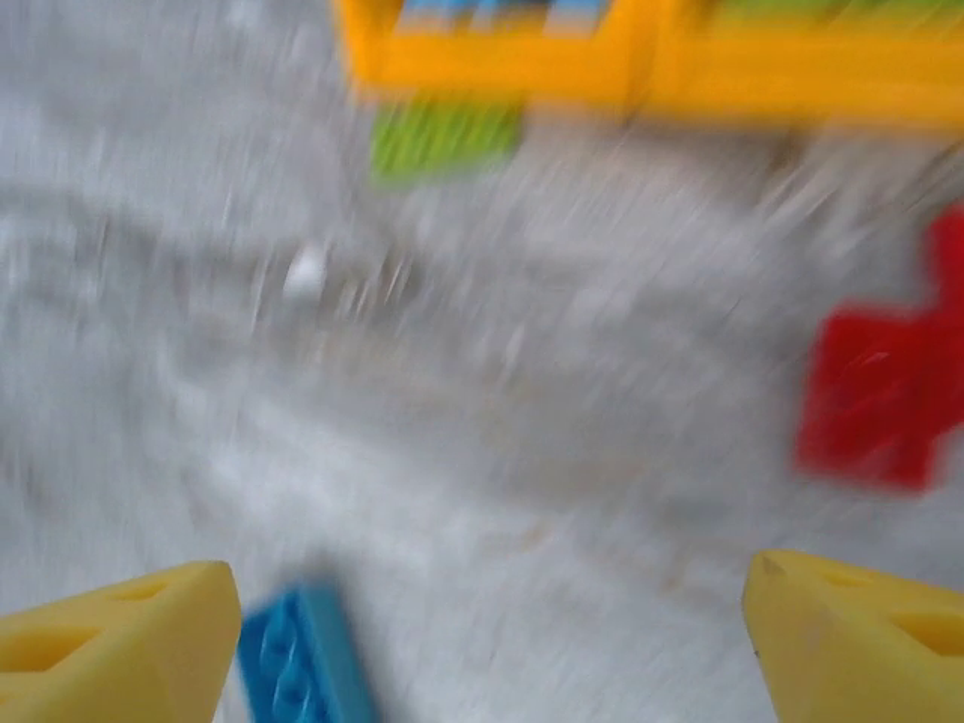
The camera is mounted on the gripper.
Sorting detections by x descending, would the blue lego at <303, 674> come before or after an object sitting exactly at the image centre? after
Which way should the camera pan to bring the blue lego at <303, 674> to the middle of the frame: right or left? left
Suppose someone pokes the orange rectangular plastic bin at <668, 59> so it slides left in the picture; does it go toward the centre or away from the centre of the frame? toward the centre
